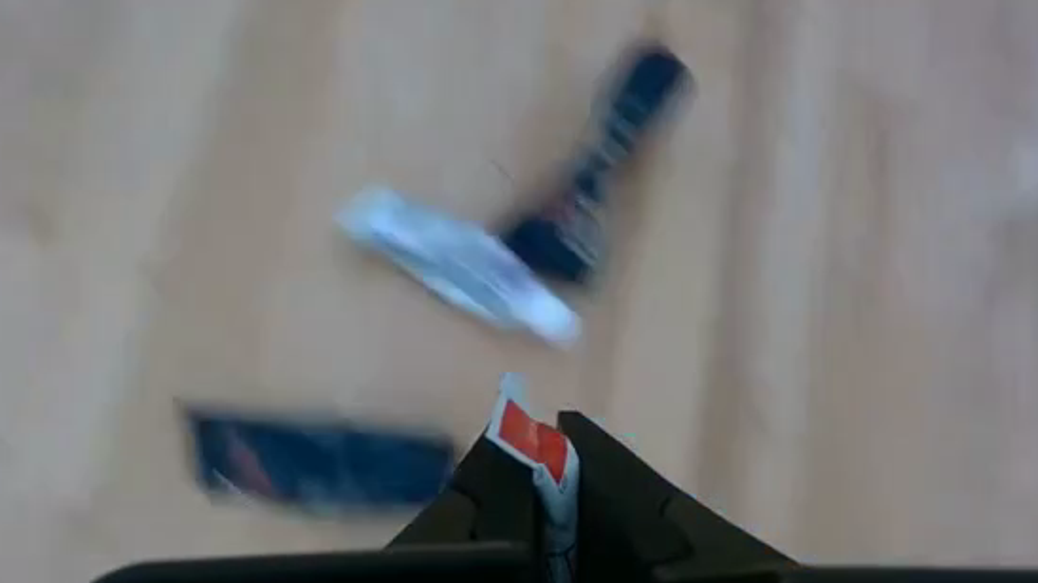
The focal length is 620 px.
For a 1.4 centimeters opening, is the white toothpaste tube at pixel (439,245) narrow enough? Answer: no
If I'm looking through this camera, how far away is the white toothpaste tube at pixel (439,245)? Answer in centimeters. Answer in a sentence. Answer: Along the camera's viewing axis, the white toothpaste tube at pixel (439,245) is 25.3 centimeters out.
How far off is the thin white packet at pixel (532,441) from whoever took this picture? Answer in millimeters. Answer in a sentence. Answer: Measured from the camera, the thin white packet at pixel (532,441) is 90 millimeters away.
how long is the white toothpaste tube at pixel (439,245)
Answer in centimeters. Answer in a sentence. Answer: Lengthwise, the white toothpaste tube at pixel (439,245) comes in at around 11.6 centimeters.
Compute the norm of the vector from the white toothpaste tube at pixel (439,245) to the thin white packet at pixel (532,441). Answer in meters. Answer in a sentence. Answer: The distance separating the white toothpaste tube at pixel (439,245) and the thin white packet at pixel (532,441) is roughly 0.173 meters.
